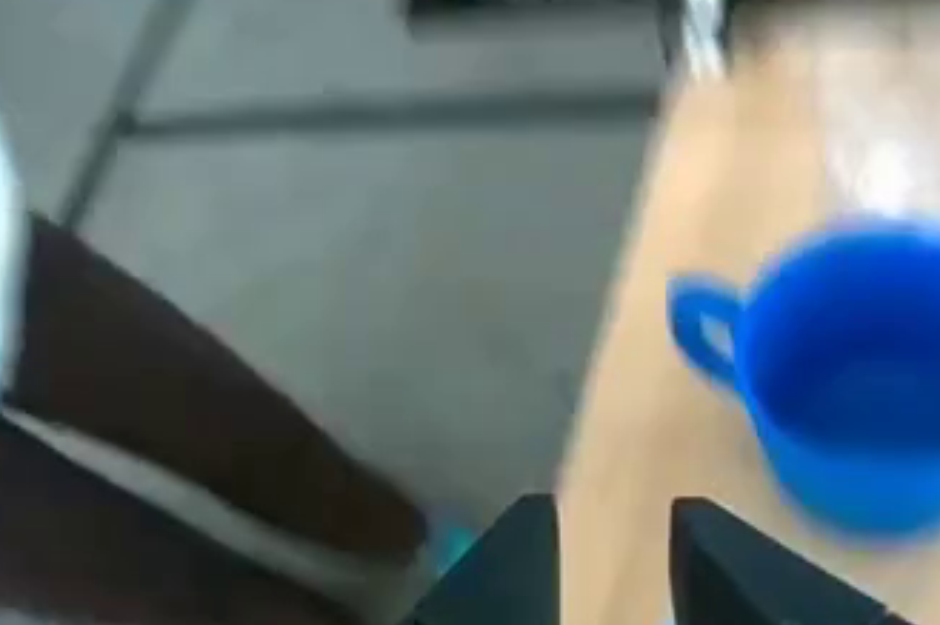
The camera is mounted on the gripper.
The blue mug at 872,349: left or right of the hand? Right for the blue mug at 872,349.
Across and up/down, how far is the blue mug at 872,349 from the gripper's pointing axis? The gripper should go 111 mm right and 57 mm down.
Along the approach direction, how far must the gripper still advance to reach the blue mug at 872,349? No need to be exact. 234 mm along the approach axis.
